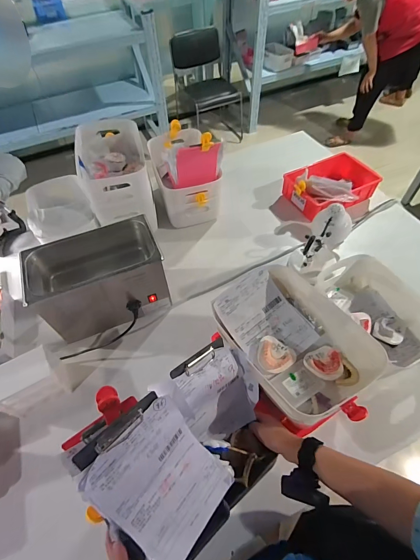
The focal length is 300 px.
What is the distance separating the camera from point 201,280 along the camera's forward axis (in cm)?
95.8

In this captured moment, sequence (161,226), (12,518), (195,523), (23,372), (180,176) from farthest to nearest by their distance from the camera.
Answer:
(161,226)
(180,176)
(23,372)
(12,518)
(195,523)

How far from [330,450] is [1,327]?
34.63 inches

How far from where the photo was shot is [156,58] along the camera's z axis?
7.680ft

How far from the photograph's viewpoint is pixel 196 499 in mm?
426

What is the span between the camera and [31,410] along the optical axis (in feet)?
2.371

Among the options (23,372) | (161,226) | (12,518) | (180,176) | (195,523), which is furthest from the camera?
(161,226)

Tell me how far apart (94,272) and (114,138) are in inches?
21.71

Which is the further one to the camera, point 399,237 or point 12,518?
point 399,237

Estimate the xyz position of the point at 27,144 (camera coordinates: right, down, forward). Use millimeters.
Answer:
(-1404, -1038, 2301)

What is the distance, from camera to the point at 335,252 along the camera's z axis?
1.050m

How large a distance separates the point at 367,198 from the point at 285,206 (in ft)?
1.039

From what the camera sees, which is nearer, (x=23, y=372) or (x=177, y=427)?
(x=177, y=427)

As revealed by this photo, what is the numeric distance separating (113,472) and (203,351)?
22.9 cm

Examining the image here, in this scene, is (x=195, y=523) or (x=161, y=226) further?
(x=161, y=226)

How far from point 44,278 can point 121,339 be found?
0.857ft

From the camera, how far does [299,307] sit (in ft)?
2.260

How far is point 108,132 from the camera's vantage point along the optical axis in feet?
3.522

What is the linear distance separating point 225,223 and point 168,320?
480 millimetres

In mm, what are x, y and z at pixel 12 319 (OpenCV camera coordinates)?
(-607, 121, 889)

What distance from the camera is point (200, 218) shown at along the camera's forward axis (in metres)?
1.050

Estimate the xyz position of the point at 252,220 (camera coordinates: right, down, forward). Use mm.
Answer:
(160, -222, 1144)

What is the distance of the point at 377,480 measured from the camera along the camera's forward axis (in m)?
0.421
